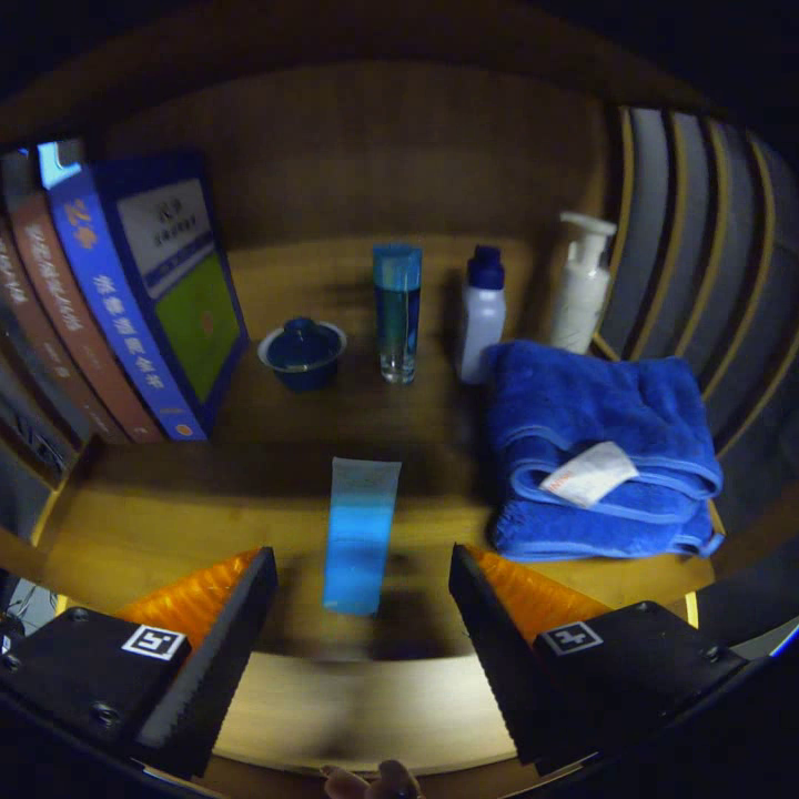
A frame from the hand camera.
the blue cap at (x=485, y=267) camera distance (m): 0.23
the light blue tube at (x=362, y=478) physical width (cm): 4
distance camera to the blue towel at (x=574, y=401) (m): 0.18
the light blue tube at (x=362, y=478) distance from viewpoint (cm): 24
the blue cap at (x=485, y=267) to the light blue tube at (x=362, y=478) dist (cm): 19
